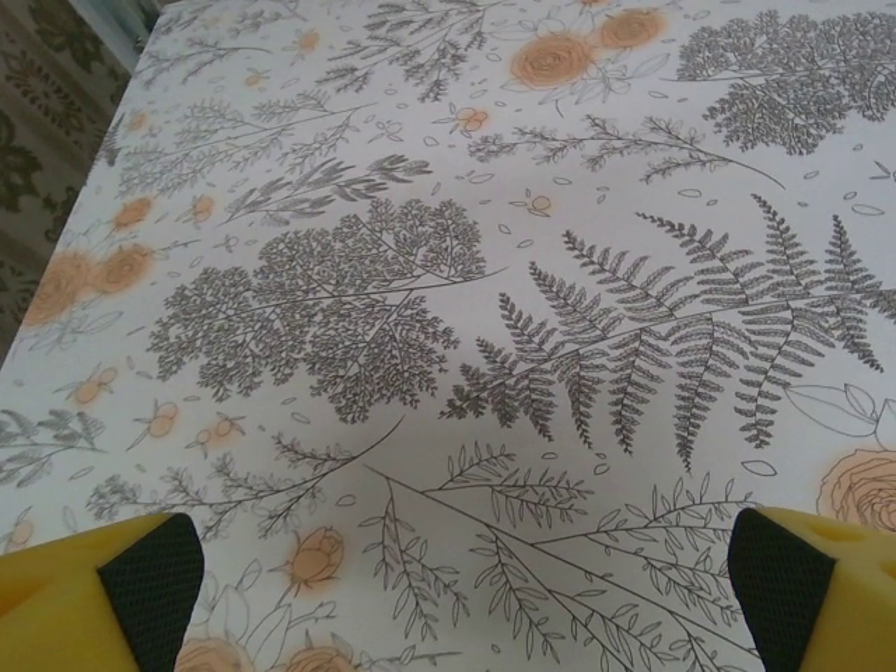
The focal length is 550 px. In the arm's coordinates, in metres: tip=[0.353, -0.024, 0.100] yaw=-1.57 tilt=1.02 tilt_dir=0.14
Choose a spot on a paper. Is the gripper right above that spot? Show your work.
Paper: pixel (462, 301)
Spot straight below the gripper: (523, 592)
Error right in the image ≈ -0.016 m
Error up in the image ≈ 0.106 m
Image right, in the arm's axes = (cos(yaw), sin(yaw)) = (cos(-1.57), sin(-1.57)) = (0.001, -1.000)
Image up, in the arm's axes = (-sin(yaw), cos(yaw)) = (1.000, 0.001)
Move = error right · image right + error up · image up = -0.016 · (0.001, -1.000) + 0.106 · (1.000, 0.001) = (0.106, 0.016) m
Goal = tip + move = (0.353, -0.024) + (0.106, 0.016) = (0.459, -0.008) m
Length of the move = √(0.106² + 0.016²) = 0.107 m
Lined up (within 0.02 m)? 0.107 ≥ 0.02, so no
